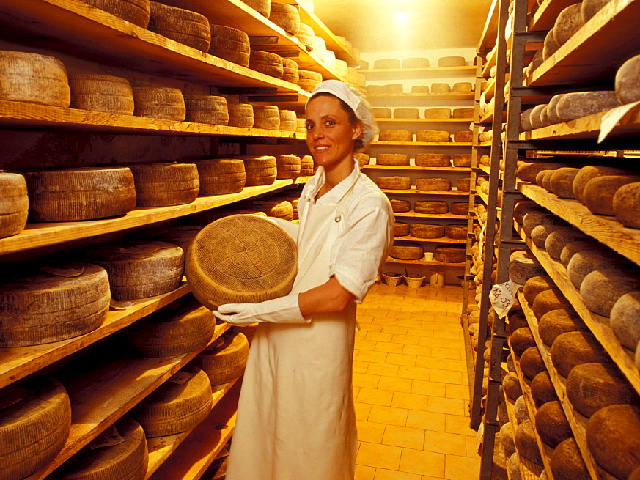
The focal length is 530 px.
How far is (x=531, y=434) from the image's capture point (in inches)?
80.6

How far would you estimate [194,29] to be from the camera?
2.18m

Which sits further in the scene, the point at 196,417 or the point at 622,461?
the point at 196,417

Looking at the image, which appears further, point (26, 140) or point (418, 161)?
point (418, 161)

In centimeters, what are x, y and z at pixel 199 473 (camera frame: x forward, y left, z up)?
(236, 54, -105)

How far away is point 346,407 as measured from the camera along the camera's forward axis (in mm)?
2036

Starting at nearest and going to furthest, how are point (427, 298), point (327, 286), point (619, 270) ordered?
1. point (619, 270)
2. point (327, 286)
3. point (427, 298)

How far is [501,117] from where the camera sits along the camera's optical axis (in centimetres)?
295

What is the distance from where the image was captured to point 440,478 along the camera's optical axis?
111 inches

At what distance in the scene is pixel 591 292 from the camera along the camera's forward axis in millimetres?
1410

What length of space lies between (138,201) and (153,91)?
432 mm

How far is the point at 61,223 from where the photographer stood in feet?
5.20

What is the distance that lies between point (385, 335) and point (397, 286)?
5.97 ft

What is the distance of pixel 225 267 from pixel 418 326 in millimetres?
3623

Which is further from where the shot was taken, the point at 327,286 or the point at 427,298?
the point at 427,298

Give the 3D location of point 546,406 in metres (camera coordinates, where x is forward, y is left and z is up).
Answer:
(1.84, -0.78, -0.57)

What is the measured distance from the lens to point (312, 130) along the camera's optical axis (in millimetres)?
1949

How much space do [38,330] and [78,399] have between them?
0.49 metres

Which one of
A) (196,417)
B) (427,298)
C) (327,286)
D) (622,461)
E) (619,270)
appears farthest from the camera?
(427,298)

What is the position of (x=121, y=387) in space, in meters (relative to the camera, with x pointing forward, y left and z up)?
(1.93, 0.73, -0.54)

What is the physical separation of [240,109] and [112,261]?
1221 millimetres

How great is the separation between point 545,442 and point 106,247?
176 centimetres

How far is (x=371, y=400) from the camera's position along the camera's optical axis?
3654mm
